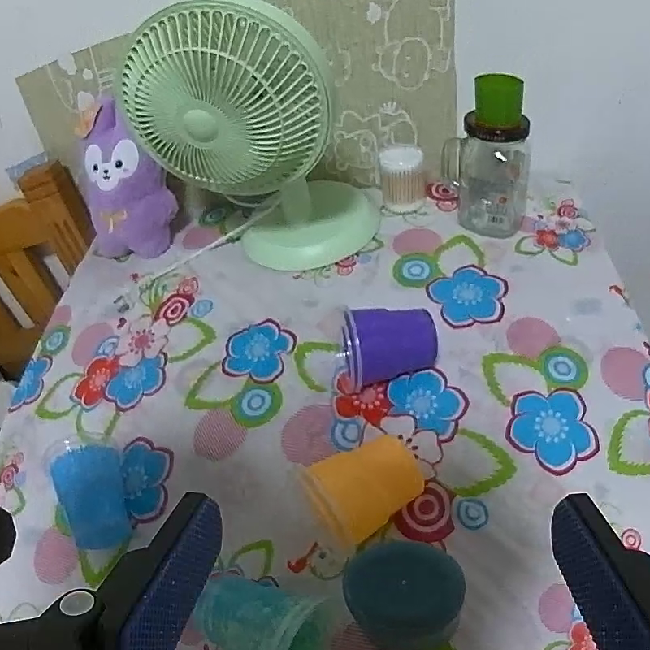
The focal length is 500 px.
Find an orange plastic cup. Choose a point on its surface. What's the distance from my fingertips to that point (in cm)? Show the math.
Where the fingertips would meet: pixel (389, 505), depth ~ 12.9 cm
Orange plastic cup: pixel (363, 488), depth ~ 32.9 cm
Ahead = object depth - fingertip depth = 32.9 - 12.9 = 20.0 cm
Right of the fingertips ~ -1.6 cm
Down from the fingertips ~ 4.5 cm
Total distance = sqrt(ahead**2 + right**2 + down**2) = sqrt(20.0**2 + (-1.6)**2 + 4.5**2) = 20.6 cm
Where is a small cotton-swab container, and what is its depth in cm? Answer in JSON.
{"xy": [402, 179], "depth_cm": 58.2}
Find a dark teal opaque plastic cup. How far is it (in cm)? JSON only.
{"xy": [404, 596], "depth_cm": 23.4}
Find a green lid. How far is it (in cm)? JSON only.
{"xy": [499, 101], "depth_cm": 45.2}
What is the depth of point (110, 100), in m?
0.517
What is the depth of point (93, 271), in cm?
61.5
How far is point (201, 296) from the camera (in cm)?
55.4
